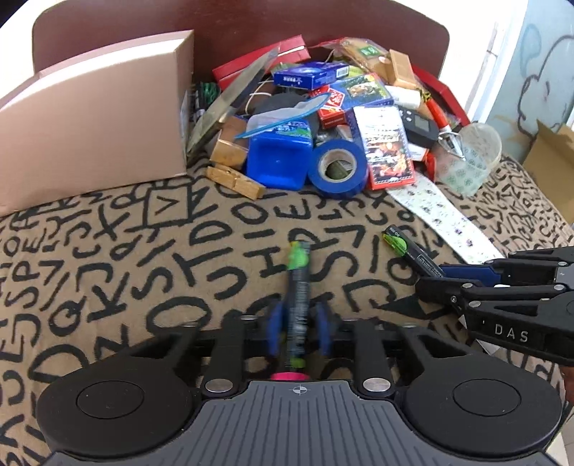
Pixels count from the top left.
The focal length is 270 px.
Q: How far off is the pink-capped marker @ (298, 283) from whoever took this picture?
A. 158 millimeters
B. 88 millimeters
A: A
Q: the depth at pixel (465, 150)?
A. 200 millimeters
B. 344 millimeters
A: B
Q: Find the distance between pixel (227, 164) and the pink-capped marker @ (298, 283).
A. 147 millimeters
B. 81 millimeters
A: A
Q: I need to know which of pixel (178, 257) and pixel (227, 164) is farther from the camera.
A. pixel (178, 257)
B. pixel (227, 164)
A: B
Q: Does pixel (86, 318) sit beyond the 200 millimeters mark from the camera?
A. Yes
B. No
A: B
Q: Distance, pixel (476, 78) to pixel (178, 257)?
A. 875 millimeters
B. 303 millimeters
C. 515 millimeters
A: A
